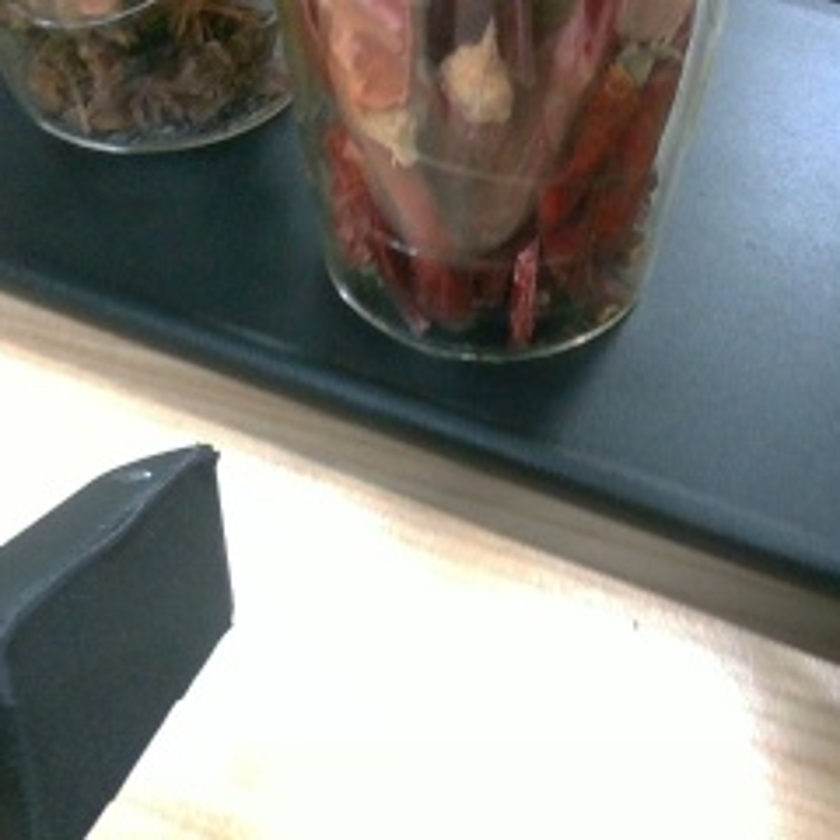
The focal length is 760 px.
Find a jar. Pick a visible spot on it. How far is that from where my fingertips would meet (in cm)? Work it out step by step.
Where the fingertips would meet: pixel (590, 463), depth ≈ 11.2 cm
Jar: pixel (491, 113), depth ≈ 9.9 cm
Ahead = object depth - fingertip depth = 9.9 - 11.2 = -1.3 cm
Right of the fingertips ≈ -1.4 cm
Down from the fingertips ≈ -4.6 cm
Straight-line distance = sqrt(ahead^2 + right^2 + down^2) = sqrt((-1.3)^2 + (-1.4)^2 + (-4.6)^2) = 5.0 cm
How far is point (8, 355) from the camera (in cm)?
13.6
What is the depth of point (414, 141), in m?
0.104
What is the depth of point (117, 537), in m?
0.065
